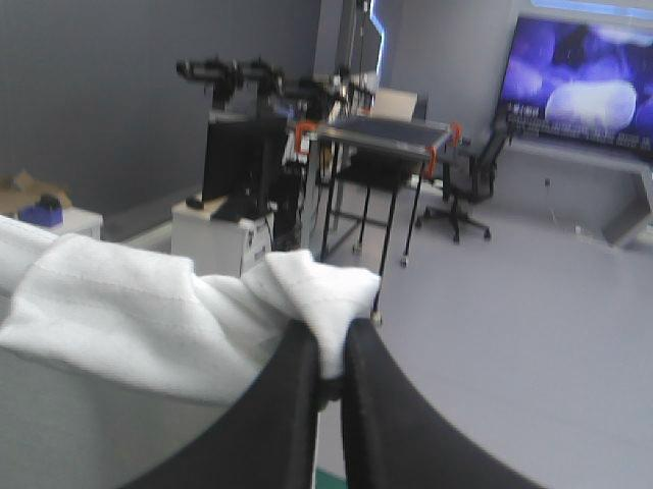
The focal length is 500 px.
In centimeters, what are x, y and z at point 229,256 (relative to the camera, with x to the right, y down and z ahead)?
(-43.2, 15.9, 226.3)

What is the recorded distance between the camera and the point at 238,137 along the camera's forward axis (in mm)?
2159

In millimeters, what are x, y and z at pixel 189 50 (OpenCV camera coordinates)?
(-750, -943, 2798)

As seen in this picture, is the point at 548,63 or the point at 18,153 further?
the point at 548,63

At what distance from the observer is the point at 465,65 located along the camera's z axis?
3663mm

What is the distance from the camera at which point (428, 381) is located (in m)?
2.228

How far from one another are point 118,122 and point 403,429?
8.829 ft

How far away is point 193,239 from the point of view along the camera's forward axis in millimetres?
2290

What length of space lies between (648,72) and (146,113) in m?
3.079

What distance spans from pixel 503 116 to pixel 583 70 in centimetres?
56.5

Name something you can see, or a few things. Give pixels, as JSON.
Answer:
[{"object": "T-shirt", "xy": [174, 317]}]

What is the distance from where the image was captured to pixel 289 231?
2838mm

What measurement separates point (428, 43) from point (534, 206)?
1.563m

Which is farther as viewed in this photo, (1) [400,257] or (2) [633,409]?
(1) [400,257]

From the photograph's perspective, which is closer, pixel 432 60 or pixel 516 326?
pixel 516 326

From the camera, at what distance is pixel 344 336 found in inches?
4.18

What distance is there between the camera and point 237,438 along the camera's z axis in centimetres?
7.0

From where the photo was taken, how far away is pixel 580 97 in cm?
344.4
